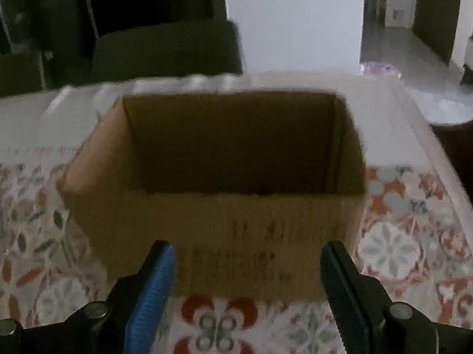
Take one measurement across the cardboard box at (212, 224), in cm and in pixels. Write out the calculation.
True size ≈ 19.6 cm
Edges: (212, 94), (212, 295)
Size in pixels = 295 - 94 = 201 px
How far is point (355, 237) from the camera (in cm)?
21.9
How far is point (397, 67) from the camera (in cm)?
236.5
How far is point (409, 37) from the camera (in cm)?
292.3
